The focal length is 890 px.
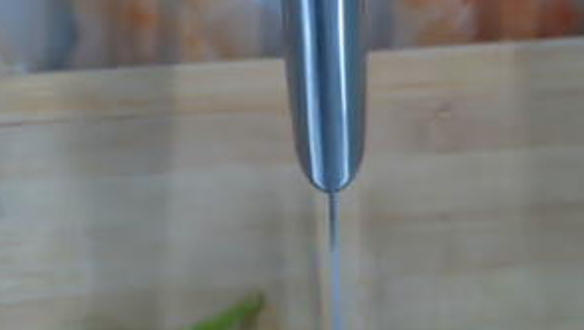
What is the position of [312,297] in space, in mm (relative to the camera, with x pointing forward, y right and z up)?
(307, 7, -45)

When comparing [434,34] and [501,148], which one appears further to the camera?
[434,34]

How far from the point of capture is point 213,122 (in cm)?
31.7

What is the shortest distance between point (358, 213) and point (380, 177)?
1.5cm

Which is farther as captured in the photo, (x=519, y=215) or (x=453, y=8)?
(x=453, y=8)

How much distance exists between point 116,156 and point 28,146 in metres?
0.031

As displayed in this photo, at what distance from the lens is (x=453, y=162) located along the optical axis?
1.009ft

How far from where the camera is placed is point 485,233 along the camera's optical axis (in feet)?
0.997

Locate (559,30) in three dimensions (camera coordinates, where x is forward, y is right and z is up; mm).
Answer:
(328, 99, 50)

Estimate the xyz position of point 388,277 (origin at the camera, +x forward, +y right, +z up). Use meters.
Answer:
(0.306, 0.033, -0.038)

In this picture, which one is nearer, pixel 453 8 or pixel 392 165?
pixel 392 165

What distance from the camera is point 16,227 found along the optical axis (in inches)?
12.51

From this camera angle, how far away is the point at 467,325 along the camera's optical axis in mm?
301

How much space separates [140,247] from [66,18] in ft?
0.310

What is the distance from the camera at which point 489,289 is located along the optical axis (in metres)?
0.302

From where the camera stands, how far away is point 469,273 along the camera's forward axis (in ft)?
0.994

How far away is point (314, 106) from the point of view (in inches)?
6.62

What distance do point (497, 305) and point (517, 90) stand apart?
0.244 ft

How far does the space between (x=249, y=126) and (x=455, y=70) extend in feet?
0.247

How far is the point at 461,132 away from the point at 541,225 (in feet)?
0.137

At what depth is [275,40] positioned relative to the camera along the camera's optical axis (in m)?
0.336
